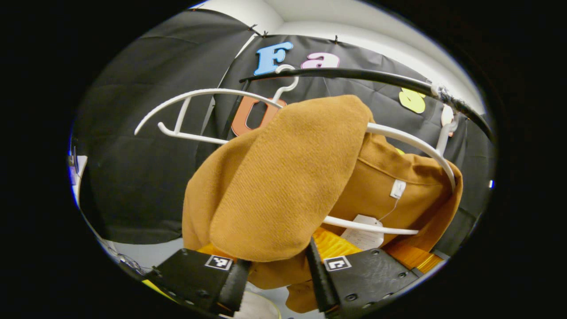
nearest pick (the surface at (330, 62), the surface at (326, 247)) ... the surface at (326, 247)
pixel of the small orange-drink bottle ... small orange-drink bottle not visible
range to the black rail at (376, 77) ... 104 millimeters
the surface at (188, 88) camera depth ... 561 millimeters
